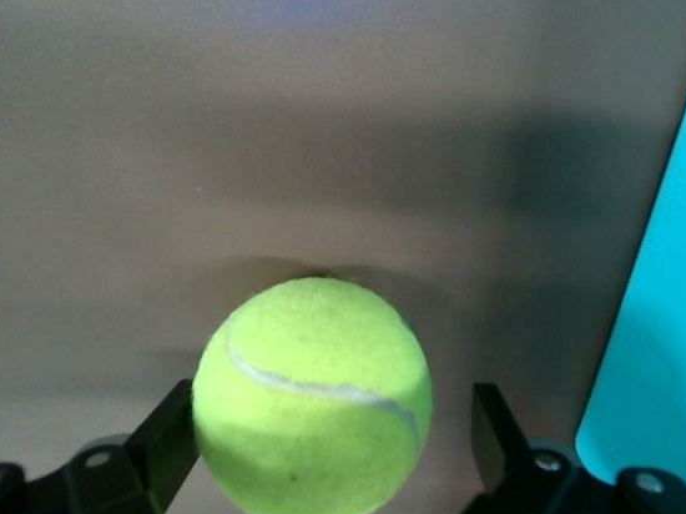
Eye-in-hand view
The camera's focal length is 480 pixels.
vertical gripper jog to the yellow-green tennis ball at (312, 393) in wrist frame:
2 cm up
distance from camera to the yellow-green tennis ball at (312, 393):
12 cm
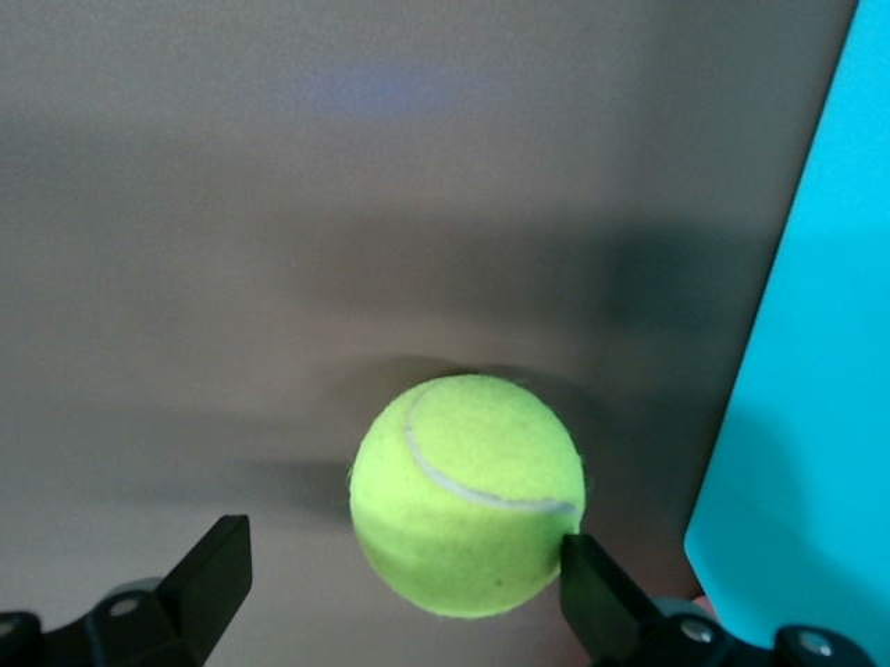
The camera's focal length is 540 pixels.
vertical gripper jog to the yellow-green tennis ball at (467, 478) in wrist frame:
3 cm up
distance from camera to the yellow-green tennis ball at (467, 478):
13 cm
